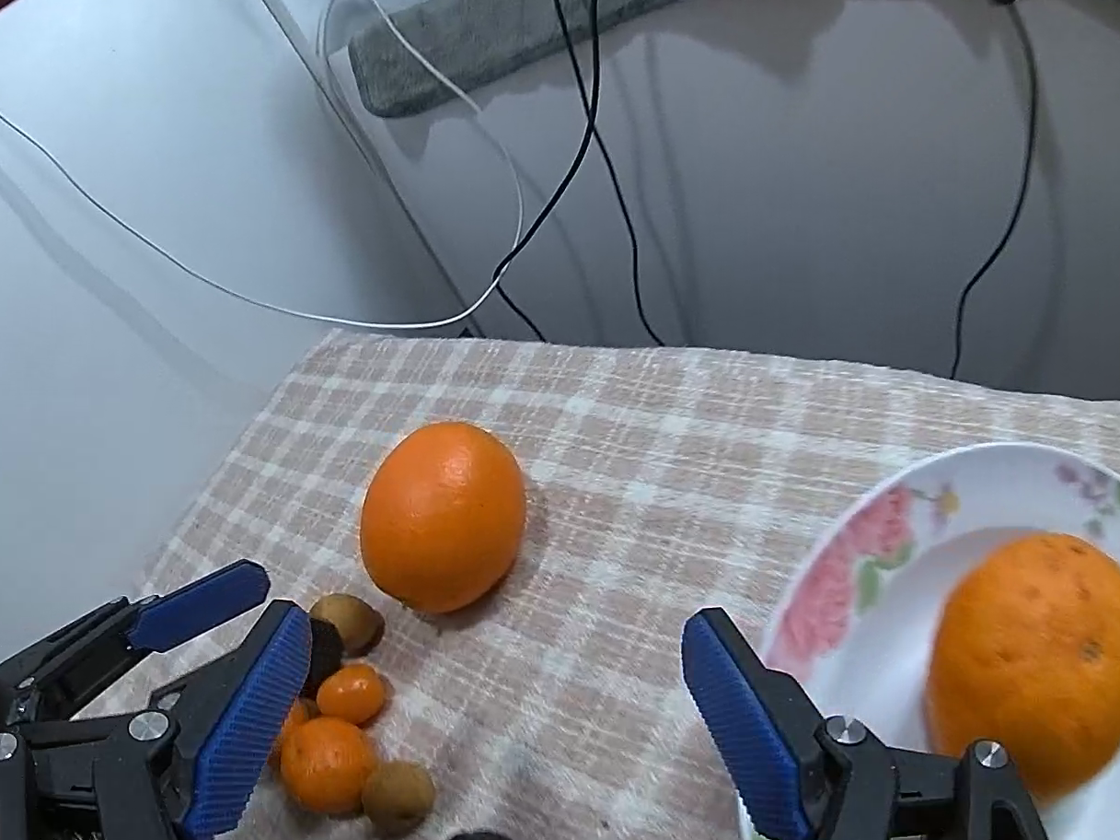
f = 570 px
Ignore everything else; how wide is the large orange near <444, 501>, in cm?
About 6 centimetres.
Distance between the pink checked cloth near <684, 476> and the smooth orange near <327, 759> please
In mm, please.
About 178 millimetres.
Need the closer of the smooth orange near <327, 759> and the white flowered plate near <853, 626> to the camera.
The white flowered plate.
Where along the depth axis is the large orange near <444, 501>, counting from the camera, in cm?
About 20 centimetres.
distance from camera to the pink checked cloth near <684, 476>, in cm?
About 22 centimetres.
